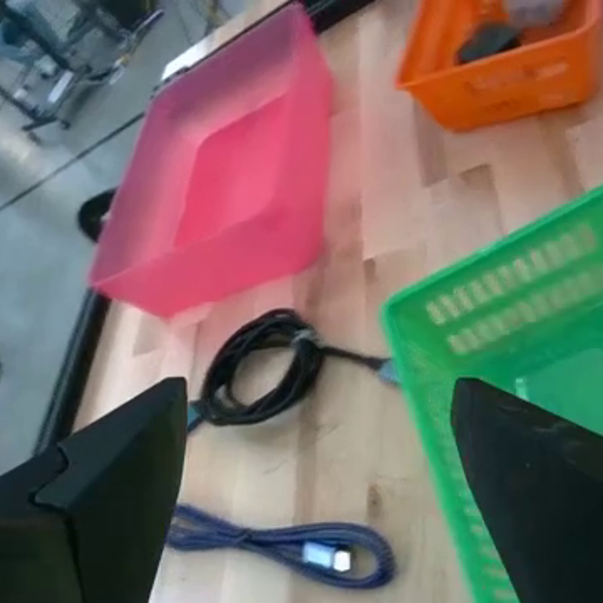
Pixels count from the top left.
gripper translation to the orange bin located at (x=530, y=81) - 135 millimetres right / 71 millimetres up / 234 millimetres forward.
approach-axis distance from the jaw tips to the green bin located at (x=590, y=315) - 136 millimetres.
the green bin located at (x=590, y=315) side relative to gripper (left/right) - Right.
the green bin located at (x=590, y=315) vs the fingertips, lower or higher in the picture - Higher.
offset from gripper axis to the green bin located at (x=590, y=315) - 135 millimetres right / 33 millimetres down.
